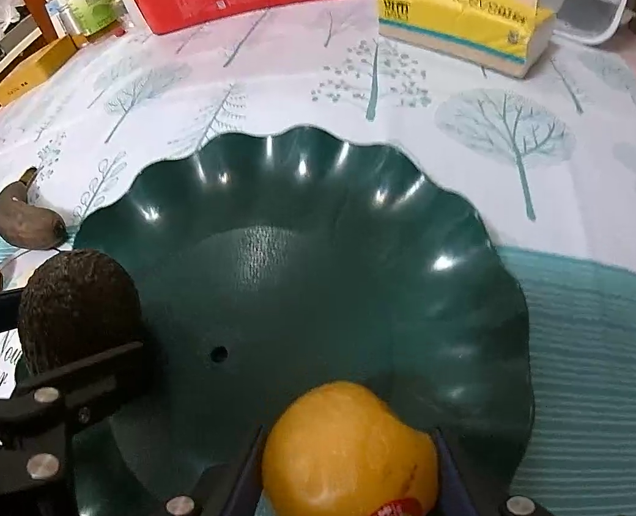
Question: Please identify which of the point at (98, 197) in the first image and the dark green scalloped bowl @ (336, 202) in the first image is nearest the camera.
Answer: the dark green scalloped bowl @ (336, 202) in the first image

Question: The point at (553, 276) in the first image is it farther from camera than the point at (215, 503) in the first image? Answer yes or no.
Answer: yes

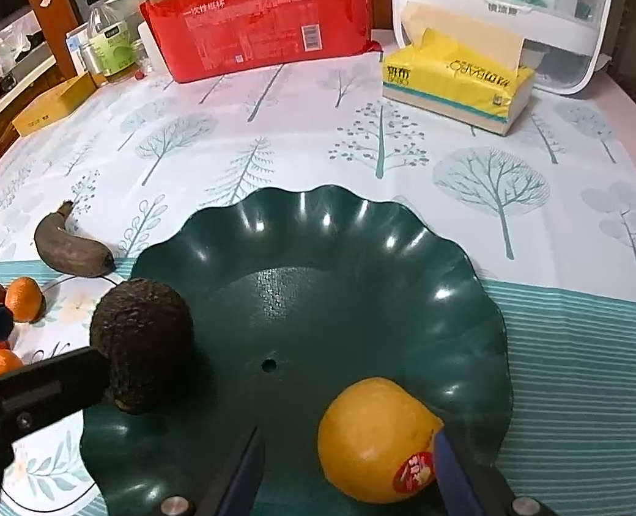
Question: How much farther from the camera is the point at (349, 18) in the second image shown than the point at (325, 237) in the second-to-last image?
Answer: 234 mm

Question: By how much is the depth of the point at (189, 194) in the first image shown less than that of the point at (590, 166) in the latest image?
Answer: 85 mm

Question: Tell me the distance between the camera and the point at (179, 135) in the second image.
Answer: about 378 mm

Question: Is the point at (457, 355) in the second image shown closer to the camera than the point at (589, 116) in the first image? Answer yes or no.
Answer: yes

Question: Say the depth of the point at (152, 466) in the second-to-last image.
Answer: about 130 mm

